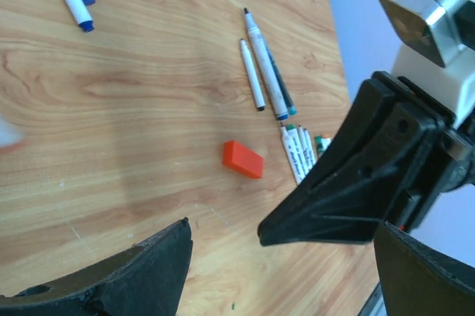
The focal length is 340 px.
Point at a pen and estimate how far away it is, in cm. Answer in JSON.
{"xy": [254, 81], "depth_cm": 39.2}
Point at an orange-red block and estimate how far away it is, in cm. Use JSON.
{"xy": [242, 159], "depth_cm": 34.3}
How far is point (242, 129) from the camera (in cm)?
37.2
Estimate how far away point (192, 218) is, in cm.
29.3
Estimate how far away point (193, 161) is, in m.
0.303
